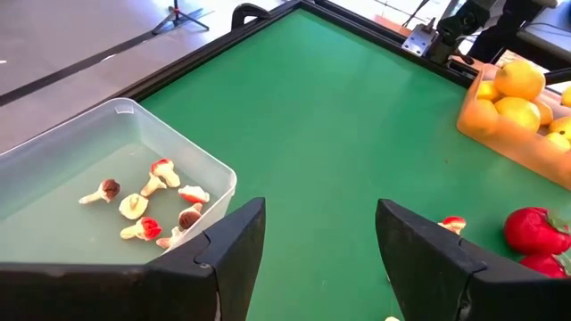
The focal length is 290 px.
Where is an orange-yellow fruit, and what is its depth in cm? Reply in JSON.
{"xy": [518, 80], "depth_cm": 55.0}
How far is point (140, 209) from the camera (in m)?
0.313
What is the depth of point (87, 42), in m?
1.758
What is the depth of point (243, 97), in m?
0.481
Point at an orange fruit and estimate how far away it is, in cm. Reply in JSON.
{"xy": [546, 112], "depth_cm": 58.1}
